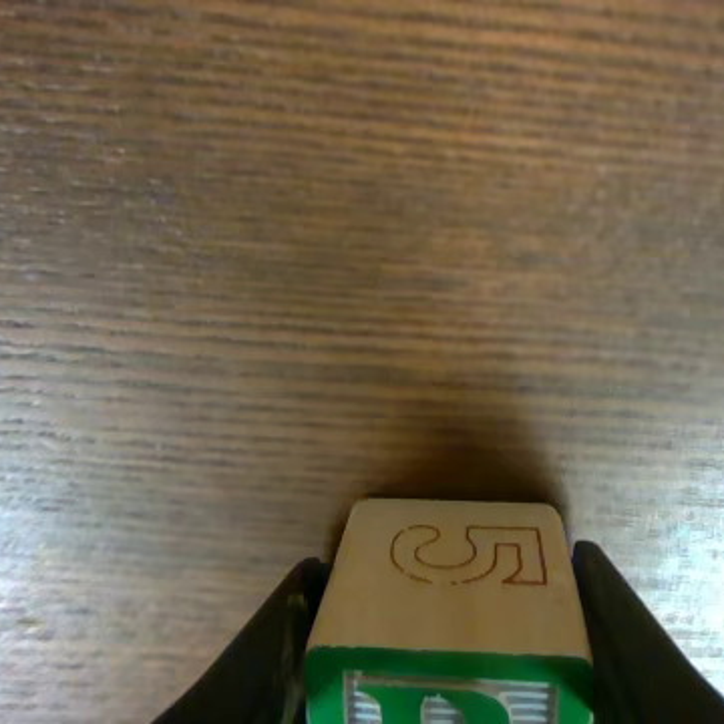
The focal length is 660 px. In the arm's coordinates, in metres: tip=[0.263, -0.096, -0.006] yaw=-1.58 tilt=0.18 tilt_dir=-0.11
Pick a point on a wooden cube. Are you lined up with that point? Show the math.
Wooden cube: pixel (447, 642)
Going straight down, the gripper lands at: (425, 594)
Gap right in the picture ≈ 0.002 m
Gap up in the picture ≈ 0.010 m, ignoring height (the point only appears below the landing spot because of the viewpoint)
Picture right, in the arm's axes = (cos(yaw), sin(yaw)) = (cos(-1.58), sin(-1.58)) = (-0.009, -1.000)
Picture up, in the arm's axes = (-sin(yaw), cos(yaw)) = (1.000, -0.009)
Move = gap right * picture right + gap up * picture up = 0.002 * (-0.009, -1.000) + 0.010 * (1.000, -0.009) = (0.010, -0.002) m
Goal = tip + move = (0.263, -0.096) + (0.010, -0.002) = (0.273, -0.098) m
Distance to move = sqrt(0.010^2 + (-0.002)^2) = 0.010 m
Lined up (within 0.02 m)? 0.010 < 0.02, so yes
